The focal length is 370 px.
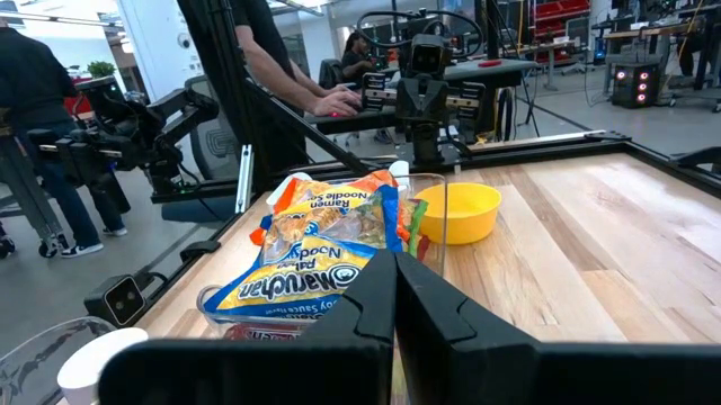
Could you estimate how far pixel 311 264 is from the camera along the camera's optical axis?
0.251m

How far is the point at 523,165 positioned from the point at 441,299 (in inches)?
27.68

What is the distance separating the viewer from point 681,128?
327.9 centimetres

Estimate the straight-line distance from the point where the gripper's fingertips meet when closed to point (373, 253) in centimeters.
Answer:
15.1

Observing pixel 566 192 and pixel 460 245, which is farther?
pixel 566 192

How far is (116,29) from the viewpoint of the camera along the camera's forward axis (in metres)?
4.269

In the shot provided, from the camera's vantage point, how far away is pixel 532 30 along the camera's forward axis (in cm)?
431.3

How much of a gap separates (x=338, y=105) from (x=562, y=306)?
1048 millimetres

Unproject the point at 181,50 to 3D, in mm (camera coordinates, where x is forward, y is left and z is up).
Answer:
(3648, 1802, 1555)

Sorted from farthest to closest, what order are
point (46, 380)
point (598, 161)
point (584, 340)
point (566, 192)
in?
point (598, 161) → point (566, 192) → point (46, 380) → point (584, 340)

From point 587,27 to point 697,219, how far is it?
5.064 metres

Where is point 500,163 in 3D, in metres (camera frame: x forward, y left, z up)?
(0.733, -0.280, 0.082)

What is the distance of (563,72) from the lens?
493.4cm

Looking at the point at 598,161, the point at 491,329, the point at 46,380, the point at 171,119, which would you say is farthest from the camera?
the point at 171,119

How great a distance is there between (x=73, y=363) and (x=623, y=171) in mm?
735

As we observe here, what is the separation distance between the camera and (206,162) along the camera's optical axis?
2.146m

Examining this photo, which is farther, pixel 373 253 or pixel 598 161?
pixel 598 161

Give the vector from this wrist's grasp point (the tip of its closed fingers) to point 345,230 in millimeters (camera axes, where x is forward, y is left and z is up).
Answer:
(169, 23, -1)

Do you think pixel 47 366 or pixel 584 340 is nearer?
pixel 584 340

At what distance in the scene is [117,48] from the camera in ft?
14.205

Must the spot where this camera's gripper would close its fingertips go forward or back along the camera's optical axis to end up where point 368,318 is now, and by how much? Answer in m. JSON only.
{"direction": "back", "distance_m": 0.044}

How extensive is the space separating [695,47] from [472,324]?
578.1 cm

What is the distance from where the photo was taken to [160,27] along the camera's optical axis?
11.431 ft

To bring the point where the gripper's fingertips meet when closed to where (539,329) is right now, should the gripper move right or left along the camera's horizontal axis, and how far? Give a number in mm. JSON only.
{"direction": "right", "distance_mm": 147}

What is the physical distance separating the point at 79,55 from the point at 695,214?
17.836 ft

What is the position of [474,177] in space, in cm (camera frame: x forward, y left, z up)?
(69.4, -21.6, 5.2)

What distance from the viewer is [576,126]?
3.672 m
